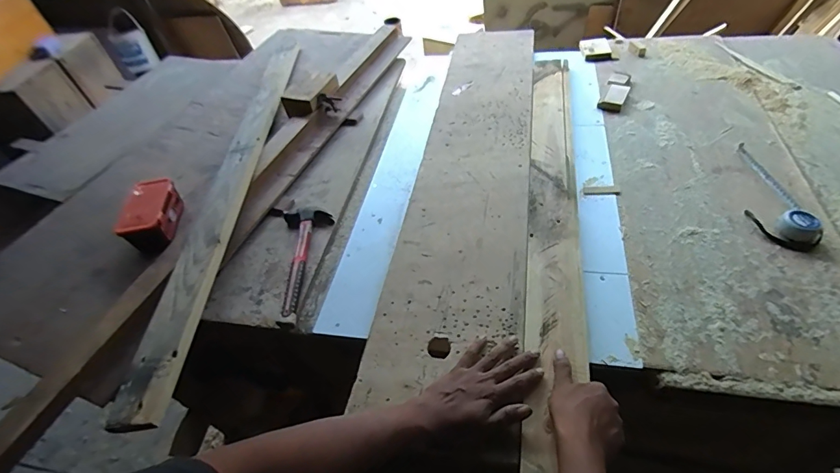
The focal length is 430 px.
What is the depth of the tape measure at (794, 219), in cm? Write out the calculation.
Endpoints: (737, 150), (822, 237)
True size ≈ 21.4 cm
Apparent size = √((822 - 737)² + (237 - 150)²) = 122 px
Depth = focal length × true size / apparent size = 430 × 21.4 / 122 = 75.4 cm
